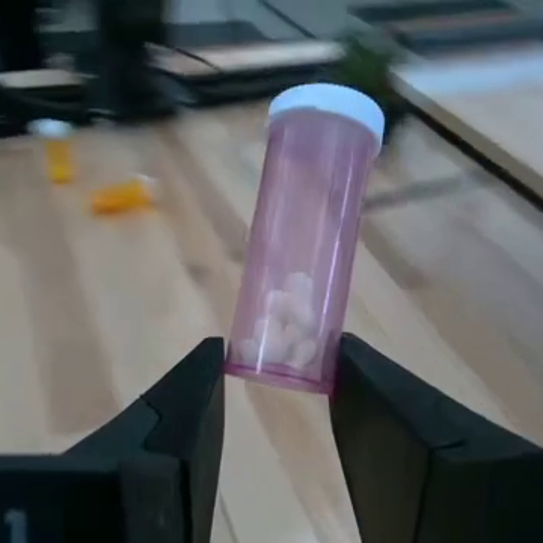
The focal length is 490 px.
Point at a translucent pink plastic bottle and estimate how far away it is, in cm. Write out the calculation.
Position in the image: (326, 125)
Edges: (274, 383), (333, 84)
Apparent size = sqrt((333 - 274)**2 + (383 - 84)**2) = 305 px
Actual size ~ 6.4 cm
Distance from the camera = focal length * actual size / apparent size = 490 * 6.4 / 305 = 10.3 cm
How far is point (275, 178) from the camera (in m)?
0.11
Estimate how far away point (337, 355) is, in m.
0.10
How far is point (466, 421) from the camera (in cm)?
6.7
